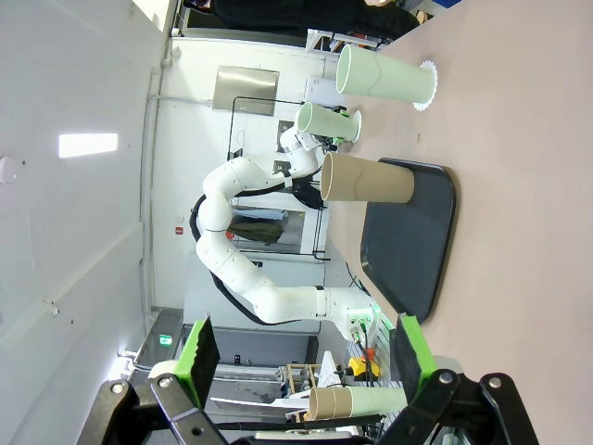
Q: How far is the surface at <331, 335> from where the picture was taken in meters? Digits only.
A: 4.11
Q: I'd like to know how much farther the surface at <284, 49> is than the surface at <427, 108> from where the camera is. Report lengths in meters. Digits only.
A: 3.34
Q: Check which of the surface at <368, 320> and the surface at <49, 239> is farther from the camera.
A: surface at <49, 239>
Q: In this picture, how far from the camera is the surface at <409, 16> in meters? Digits only.
A: 1.98
Q: The surface at <164, 69> is how far from the camera in meters? Digits only.
A: 3.79
